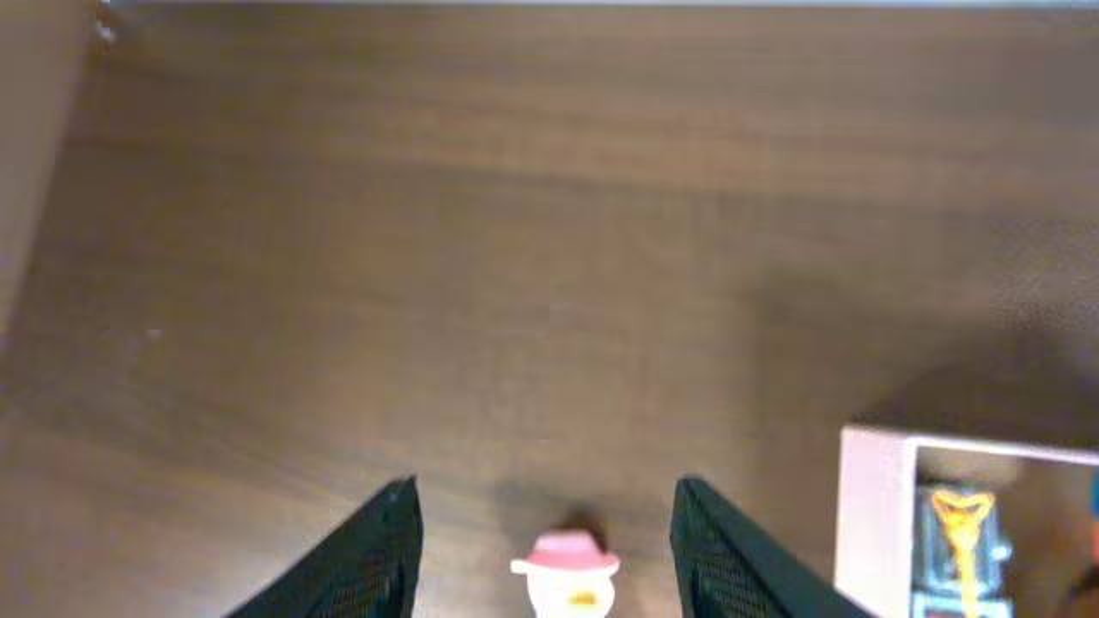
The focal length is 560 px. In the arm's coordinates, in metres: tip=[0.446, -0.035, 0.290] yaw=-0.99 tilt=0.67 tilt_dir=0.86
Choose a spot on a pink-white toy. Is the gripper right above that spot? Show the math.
Pink-white toy: pixel (567, 567)
Spot straight below the gripper: (642, 438)
Offset right in the picture ≈ -0.043 m
Offset up in the picture ≈ -0.075 m
Picture right, in the arm's axes = (cos(yaw), sin(yaw)) = (cos(-0.99), sin(-0.99)) = (0.549, -0.836)
Picture up, in the arm's axes = (-sin(yaw), cos(yaw)) = (0.836, 0.549)
Move = offset right · picture right + offset up · picture up = -0.043 · (0.549, -0.836) + (-0.075) · (0.836, 0.549) = (-0.086, -0.005) m
Target = tip + move = (0.446, -0.035) + (-0.086, -0.005) = (0.360, -0.040) m
Distance to move = √((-0.086)² + (-0.005)²) = 0.086 m
Lined up (within 0.02 m)? 0.086 ≥ 0.02, so no
